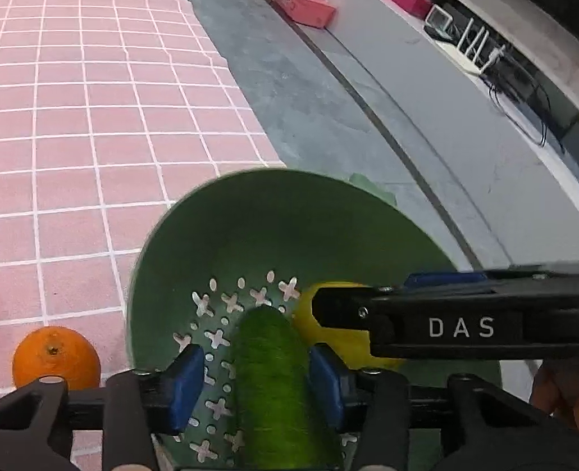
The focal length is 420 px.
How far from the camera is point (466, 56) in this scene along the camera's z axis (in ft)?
4.768

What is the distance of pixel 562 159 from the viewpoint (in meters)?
1.280

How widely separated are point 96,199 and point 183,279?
0.358 feet

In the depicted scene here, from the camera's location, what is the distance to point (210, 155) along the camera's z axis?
0.335 m

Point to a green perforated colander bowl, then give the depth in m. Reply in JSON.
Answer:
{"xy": [247, 215], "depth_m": 0.227}

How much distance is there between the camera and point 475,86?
1287mm

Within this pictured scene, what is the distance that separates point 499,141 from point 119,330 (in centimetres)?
135.3

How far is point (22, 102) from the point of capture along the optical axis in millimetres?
287

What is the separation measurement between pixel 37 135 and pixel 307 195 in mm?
214

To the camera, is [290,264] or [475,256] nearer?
[290,264]

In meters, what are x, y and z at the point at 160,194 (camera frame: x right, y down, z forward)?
(-0.091, -0.030, 0.288)

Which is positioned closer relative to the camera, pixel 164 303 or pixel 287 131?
pixel 164 303

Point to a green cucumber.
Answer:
(276, 384)

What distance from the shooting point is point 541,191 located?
1135mm

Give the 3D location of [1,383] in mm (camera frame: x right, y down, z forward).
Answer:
(-145, 75, 165)

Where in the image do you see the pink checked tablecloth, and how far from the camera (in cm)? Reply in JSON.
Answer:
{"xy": [28, 75], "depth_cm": 30.9}

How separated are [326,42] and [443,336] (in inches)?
74.11

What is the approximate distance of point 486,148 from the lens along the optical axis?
1295 mm

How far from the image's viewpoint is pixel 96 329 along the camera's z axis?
0.209m

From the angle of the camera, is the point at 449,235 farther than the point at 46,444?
Yes
